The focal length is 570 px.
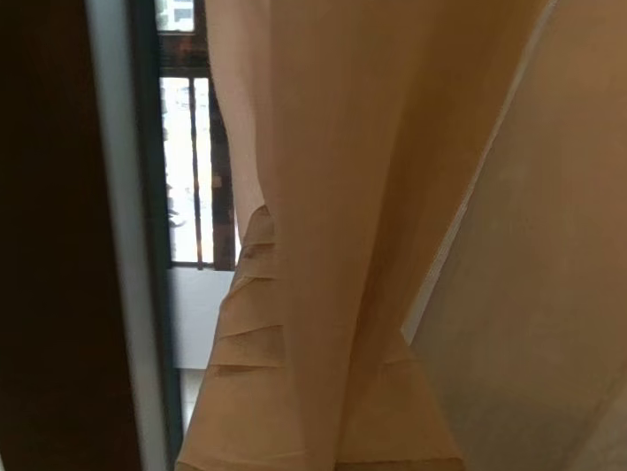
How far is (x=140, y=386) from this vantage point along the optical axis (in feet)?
1.00

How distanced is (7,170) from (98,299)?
76mm

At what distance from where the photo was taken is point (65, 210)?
0.26 m

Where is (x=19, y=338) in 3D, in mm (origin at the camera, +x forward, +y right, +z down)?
(285, -153, 54)

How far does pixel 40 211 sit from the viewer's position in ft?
0.85

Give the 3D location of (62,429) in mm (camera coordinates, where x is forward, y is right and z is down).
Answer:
(314, -143, 112)

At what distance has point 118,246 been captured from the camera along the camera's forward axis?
269mm

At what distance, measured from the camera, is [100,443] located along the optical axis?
321 millimetres

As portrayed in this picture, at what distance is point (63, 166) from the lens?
0.25 m

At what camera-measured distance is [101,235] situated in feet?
0.87

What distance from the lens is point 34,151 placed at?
248 mm

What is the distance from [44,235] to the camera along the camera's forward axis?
0.26 metres

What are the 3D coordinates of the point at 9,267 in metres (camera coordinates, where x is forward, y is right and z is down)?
(0.267, -0.148, 0.016)
